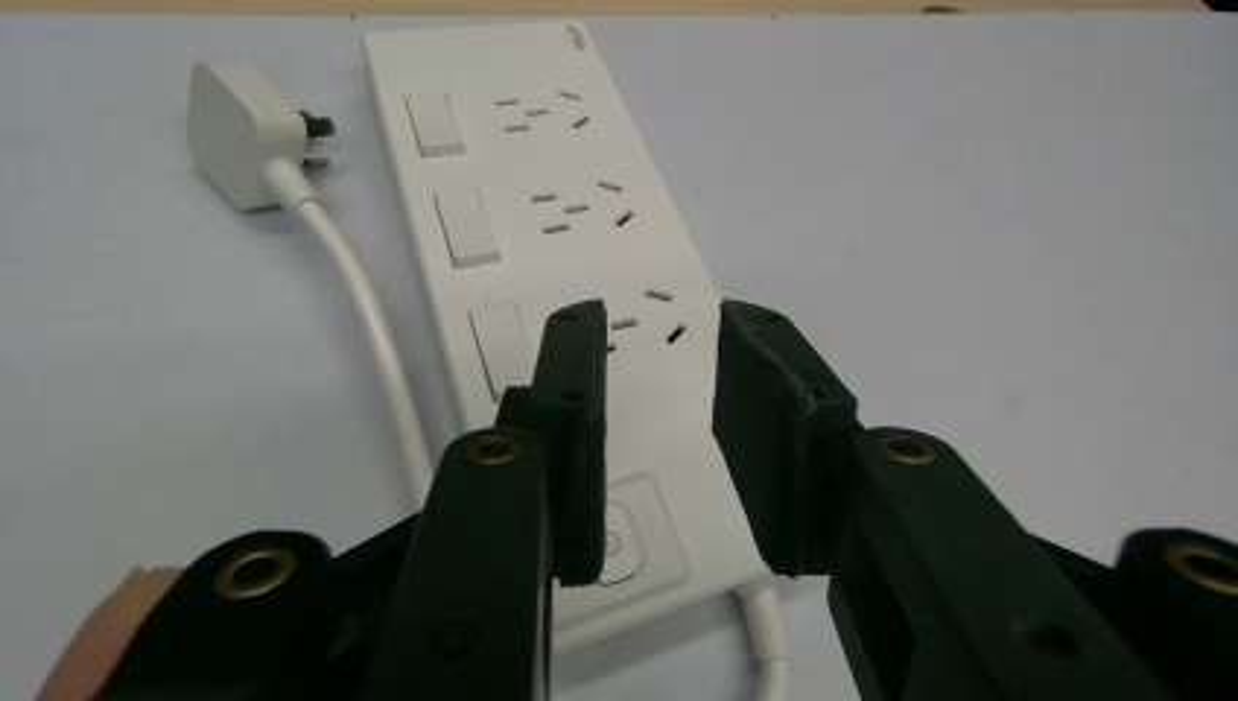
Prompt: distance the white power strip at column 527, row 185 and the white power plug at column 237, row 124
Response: 8.7 centimetres

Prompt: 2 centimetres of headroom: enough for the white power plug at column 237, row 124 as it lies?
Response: Nope

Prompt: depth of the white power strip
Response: 20.5 centimetres

